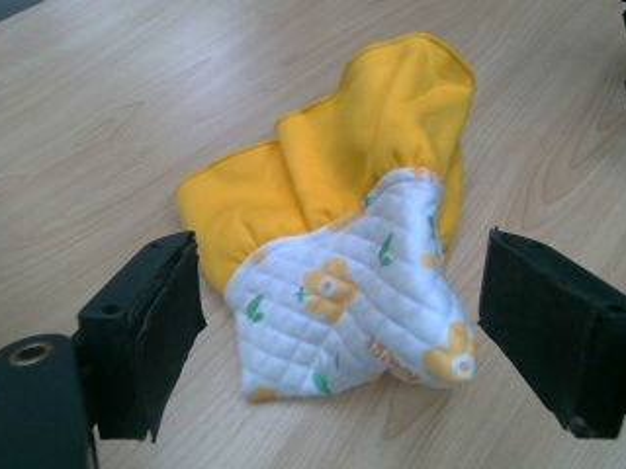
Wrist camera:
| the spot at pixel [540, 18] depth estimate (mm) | 384 |
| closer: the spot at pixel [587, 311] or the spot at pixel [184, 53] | spot at pixel [587, 311] |
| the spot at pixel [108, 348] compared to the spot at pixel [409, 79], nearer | spot at pixel [108, 348] |
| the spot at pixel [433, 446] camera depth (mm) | 202 |
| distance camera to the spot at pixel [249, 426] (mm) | 205 |
